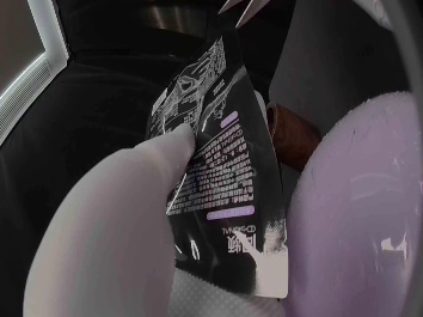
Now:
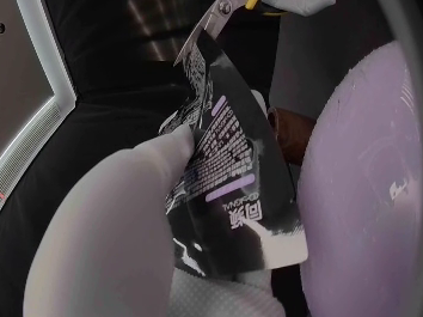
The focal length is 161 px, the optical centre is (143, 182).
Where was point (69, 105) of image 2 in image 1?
[61, 63]
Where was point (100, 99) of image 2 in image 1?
[94, 60]
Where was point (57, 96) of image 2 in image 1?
[49, 52]
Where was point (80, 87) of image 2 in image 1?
[73, 46]
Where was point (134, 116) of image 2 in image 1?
[127, 82]
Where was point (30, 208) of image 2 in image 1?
[15, 169]
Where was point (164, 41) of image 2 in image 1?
[167, 8]
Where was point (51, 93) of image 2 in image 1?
[42, 49]
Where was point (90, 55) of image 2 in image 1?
[86, 13]
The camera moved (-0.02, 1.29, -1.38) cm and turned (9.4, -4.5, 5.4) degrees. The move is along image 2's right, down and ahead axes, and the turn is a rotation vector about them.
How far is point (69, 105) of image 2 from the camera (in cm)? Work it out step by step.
Match in image 1: (61, 63)
Lens distortion: too large to triangulate
Depth by eye ≈ 134.3 cm
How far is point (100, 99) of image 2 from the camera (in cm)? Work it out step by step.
Match in image 1: (94, 60)
Lens distortion: too large to triangulate
Depth by eye ≈ 130.7 cm
